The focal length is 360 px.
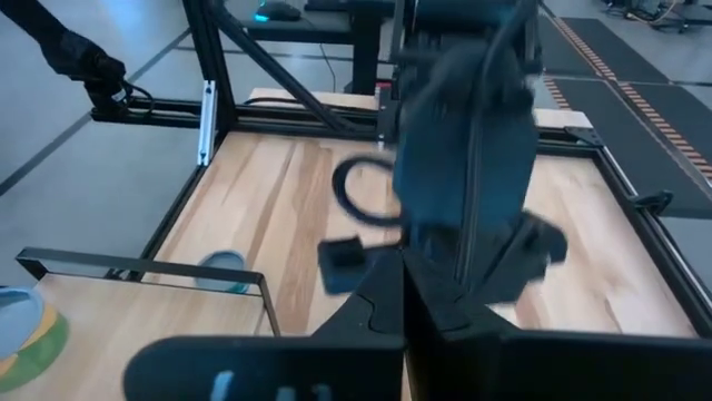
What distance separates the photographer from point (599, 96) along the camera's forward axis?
2887 millimetres

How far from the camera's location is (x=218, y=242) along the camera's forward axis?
52.6cm

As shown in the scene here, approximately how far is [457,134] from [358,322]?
0.381ft

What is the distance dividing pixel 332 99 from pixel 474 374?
84.6 centimetres

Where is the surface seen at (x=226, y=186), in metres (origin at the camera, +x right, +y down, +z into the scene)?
(-0.231, -0.027, 0.614)

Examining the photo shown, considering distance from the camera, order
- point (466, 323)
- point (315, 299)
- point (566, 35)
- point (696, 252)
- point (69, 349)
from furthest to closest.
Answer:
point (566, 35) → point (696, 252) → point (315, 299) → point (69, 349) → point (466, 323)

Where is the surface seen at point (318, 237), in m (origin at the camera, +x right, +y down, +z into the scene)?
(-0.064, 0.053, 0.541)

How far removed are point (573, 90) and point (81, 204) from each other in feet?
11.32

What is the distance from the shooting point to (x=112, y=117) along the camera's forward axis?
2.376 feet

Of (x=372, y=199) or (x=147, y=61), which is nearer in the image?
(x=372, y=199)

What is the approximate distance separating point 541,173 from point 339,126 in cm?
39.6

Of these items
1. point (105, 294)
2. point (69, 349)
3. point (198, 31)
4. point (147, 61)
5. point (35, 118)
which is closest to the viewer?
point (69, 349)

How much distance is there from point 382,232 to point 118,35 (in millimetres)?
3658

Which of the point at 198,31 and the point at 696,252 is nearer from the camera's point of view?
the point at 198,31

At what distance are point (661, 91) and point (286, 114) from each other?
355.9 cm

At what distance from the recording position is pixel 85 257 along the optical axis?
287 mm

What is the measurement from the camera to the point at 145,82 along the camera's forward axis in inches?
99.15

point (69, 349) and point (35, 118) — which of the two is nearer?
point (69, 349)

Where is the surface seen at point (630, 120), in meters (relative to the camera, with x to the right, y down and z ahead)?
(1.983, -0.601, 2.626)

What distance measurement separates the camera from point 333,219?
0.57 metres

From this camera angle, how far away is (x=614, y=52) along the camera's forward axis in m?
3.56

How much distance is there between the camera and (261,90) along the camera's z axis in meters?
0.85

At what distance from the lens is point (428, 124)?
156mm
